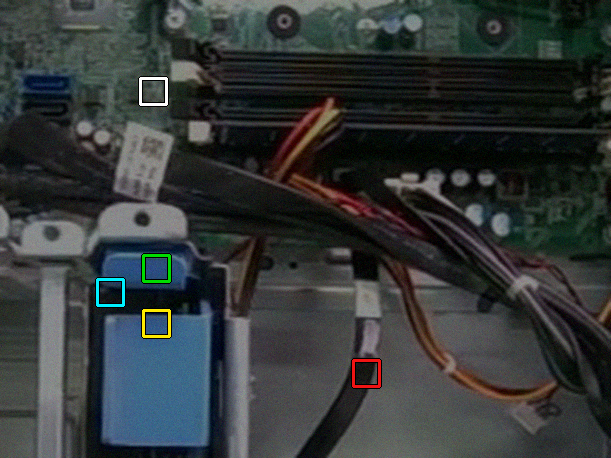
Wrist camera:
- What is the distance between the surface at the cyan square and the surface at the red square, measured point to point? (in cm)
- ~11.7 centimetres
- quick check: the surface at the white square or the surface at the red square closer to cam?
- The surface at the red square
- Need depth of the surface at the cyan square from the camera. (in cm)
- ~18.8 centimetres
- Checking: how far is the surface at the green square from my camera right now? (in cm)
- ~18.3 centimetres
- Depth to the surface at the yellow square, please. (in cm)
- ~18.5 centimetres
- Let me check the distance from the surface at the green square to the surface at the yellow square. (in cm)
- ~1.1 centimetres
